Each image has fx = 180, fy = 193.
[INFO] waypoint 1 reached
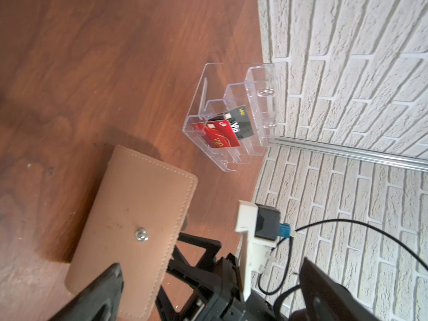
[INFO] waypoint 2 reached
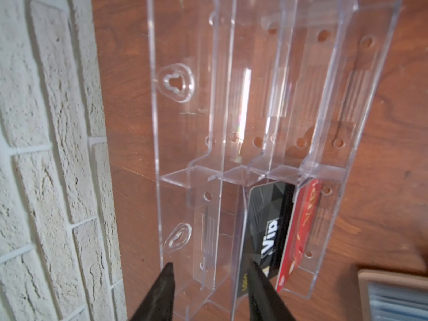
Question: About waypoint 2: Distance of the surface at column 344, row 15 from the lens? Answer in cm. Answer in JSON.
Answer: {"result_cm": 12.4}

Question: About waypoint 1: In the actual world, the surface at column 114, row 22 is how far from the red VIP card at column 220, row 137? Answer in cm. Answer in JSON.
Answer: {"result_cm": 18.4}

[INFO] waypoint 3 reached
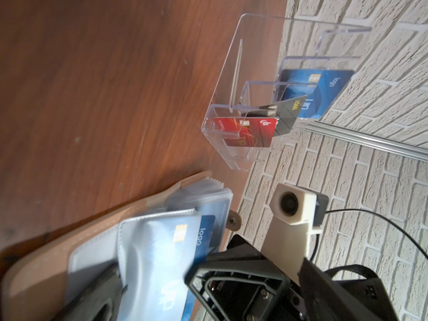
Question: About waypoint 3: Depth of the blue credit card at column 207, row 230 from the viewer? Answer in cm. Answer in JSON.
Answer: {"result_cm": 14.2}

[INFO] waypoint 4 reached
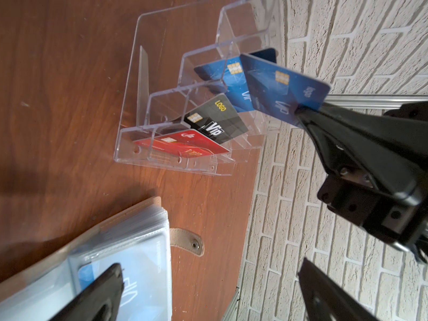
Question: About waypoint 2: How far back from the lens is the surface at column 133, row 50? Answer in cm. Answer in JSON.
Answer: {"result_cm": 24.0}

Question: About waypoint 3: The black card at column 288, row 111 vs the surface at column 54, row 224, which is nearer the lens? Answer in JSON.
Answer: {"result": "surface at column 54, row 224"}

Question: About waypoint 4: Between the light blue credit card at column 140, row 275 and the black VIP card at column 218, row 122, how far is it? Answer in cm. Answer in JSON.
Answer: {"result_cm": 12.3}

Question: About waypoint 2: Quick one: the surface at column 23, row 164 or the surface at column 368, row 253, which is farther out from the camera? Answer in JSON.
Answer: {"result": "surface at column 23, row 164"}

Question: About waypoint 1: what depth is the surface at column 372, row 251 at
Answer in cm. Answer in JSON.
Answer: {"result_cm": 64.9}

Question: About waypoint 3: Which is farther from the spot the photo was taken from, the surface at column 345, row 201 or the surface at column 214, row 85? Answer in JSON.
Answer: {"result": "surface at column 345, row 201"}

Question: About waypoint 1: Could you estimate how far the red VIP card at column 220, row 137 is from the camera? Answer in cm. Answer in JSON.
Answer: {"result_cm": 29.2}

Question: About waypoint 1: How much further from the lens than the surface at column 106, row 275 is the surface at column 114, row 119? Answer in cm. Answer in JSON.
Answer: {"result_cm": 8.1}

